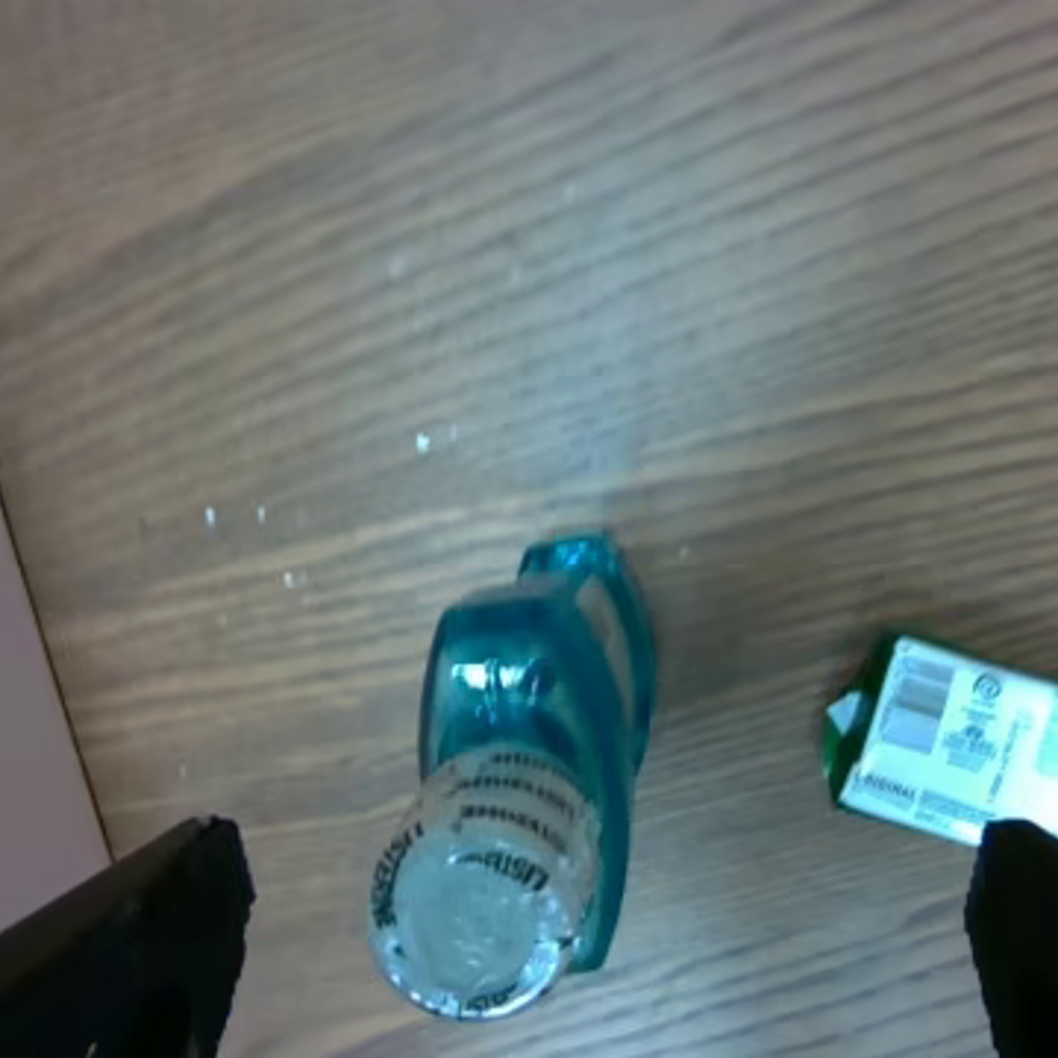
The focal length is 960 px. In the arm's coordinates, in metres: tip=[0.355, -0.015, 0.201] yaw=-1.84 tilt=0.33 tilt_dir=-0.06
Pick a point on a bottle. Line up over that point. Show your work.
Bottle: pixel (501, 871)
Where the gripper would land: (643, 567)
Error right in the image ≈ -0.015 m
Error up in the image ≈ -0.017 m
Image right, in the arm's axes = (cos(yaw), sin(yaw)) = (cos(-1.84), sin(-1.84)) = (-0.266, -0.964)
Image up, in the arm's axes = (-sin(yaw), cos(yaw)) = (0.964, -0.266)
Move = error right * image right + error up * image up = -0.015 * (-0.266, -0.964) + (-0.017) * (0.964, -0.266) = (-0.012, 0.019) m
Target = tip + move = (0.355, -0.015) + (-0.012, 0.019) = (0.343, 0.004) m
Distance to move = sqrt((-0.012)^2 + 0.019^2) = 0.022 m
Lined up to begin with (within 0.02 m)? 0.022 >= 0.02, so no
